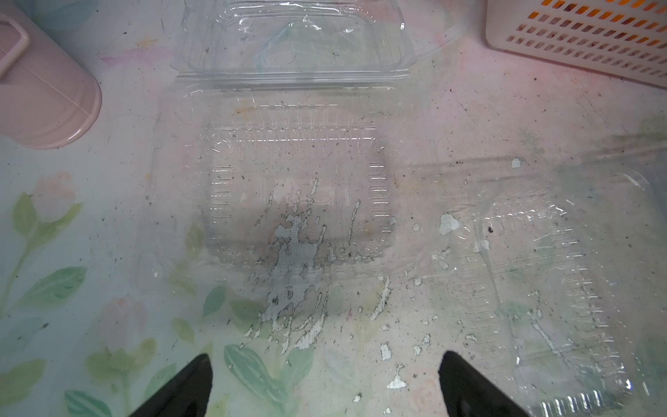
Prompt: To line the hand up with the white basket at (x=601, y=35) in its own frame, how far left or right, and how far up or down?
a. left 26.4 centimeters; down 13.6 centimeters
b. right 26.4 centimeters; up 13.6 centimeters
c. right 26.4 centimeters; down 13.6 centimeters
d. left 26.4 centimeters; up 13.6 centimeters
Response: b

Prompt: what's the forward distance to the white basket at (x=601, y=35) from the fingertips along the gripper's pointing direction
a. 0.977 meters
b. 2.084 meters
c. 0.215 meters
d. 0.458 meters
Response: c

